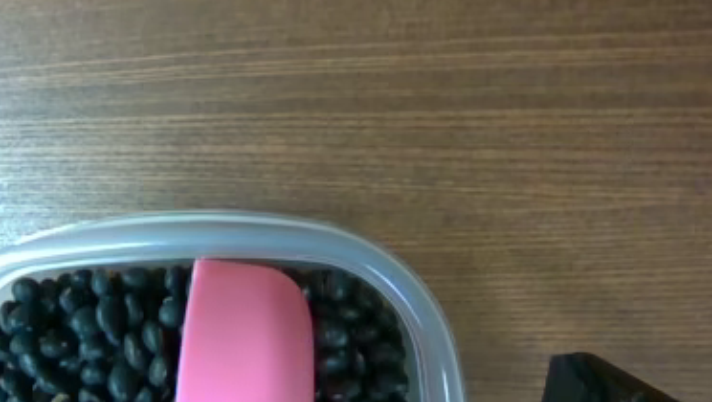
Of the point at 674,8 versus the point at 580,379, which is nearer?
the point at 580,379

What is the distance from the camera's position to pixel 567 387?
0.10m

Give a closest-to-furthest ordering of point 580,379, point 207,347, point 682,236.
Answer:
point 580,379, point 207,347, point 682,236

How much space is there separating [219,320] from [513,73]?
5.88 inches

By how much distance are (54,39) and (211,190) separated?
10.2cm

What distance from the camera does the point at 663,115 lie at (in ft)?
0.79

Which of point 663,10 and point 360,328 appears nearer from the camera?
point 360,328

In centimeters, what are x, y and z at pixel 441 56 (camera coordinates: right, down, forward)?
(3.2, -5.7, 24.6)

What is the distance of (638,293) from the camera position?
0.24m

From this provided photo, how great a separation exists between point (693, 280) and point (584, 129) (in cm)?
6.3

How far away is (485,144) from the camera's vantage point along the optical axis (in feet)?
0.80

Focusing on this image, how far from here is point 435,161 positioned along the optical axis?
0.24 m

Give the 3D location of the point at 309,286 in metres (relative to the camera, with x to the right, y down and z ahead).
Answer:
(-0.015, 0.025, 0.190)

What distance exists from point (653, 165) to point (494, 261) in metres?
0.07

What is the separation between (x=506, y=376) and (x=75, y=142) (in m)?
0.20

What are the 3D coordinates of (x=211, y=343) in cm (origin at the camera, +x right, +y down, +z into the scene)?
(-3.7, 3.6, 15.6)

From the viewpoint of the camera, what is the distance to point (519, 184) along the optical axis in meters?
0.24

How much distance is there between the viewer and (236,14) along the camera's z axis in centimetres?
25.2

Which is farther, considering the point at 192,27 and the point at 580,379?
the point at 192,27

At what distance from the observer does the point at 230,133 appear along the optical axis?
0.25m

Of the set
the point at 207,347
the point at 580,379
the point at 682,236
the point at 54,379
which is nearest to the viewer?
the point at 580,379

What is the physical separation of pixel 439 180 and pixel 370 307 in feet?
0.22

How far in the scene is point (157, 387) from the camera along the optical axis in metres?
0.19
